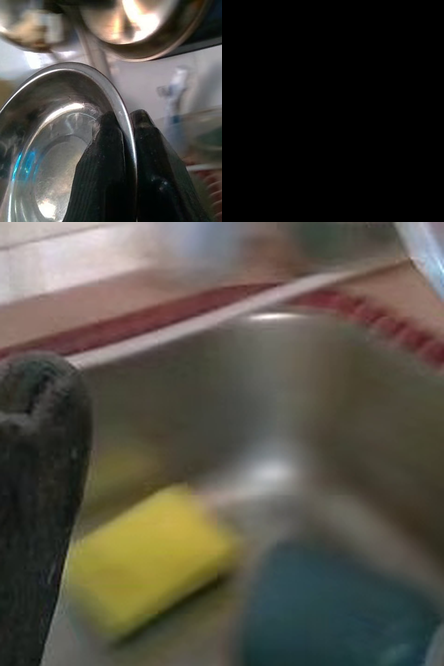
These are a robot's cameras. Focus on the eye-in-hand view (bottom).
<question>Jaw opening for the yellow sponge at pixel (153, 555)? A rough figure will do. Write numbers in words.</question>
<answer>seven centimetres</answer>
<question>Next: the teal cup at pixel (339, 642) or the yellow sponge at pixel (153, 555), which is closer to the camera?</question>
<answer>the teal cup</answer>
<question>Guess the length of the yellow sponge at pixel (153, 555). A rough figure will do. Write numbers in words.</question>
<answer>ten centimetres</answer>
